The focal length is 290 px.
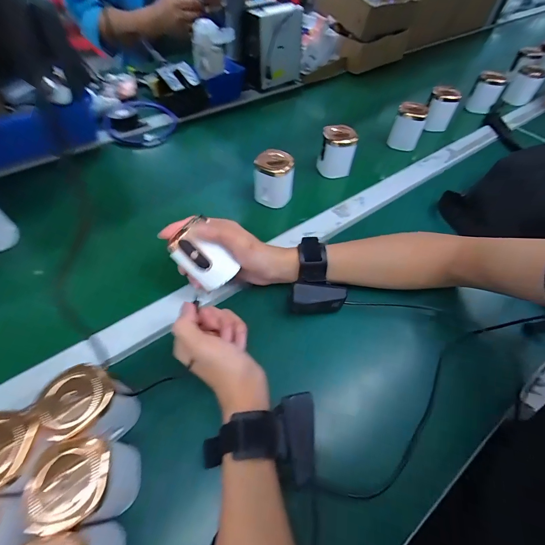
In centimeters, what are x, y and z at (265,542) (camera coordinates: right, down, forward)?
(-0.5, 20.4, 21.9)

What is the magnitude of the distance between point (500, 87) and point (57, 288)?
106.8cm

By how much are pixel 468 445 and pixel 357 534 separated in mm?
146

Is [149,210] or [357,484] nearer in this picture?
[357,484]

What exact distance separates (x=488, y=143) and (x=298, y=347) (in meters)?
0.611

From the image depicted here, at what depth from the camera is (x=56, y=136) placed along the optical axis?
0.537 meters

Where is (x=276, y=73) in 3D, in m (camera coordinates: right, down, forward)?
(0.009, -0.481, 0.700)

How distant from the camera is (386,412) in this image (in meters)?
0.326

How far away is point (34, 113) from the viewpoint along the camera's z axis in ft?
1.647

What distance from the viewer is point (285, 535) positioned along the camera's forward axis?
228 millimetres

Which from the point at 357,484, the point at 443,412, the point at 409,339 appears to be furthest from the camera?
the point at 409,339

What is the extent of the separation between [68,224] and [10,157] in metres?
0.138

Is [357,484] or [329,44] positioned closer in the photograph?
[357,484]

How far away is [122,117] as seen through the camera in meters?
0.591

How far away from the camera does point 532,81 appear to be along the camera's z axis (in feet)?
2.341

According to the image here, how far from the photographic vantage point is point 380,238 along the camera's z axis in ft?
1.231

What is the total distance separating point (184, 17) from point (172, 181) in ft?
1.638

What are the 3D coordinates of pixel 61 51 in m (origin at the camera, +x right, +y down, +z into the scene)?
(-0.335, -0.352, 0.461)

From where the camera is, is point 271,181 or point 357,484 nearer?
point 357,484

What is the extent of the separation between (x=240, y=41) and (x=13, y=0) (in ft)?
1.274

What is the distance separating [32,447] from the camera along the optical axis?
0.230 meters

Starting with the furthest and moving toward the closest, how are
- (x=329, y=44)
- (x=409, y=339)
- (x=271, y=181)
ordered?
(x=329, y=44) → (x=271, y=181) → (x=409, y=339)

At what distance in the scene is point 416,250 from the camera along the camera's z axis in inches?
13.95
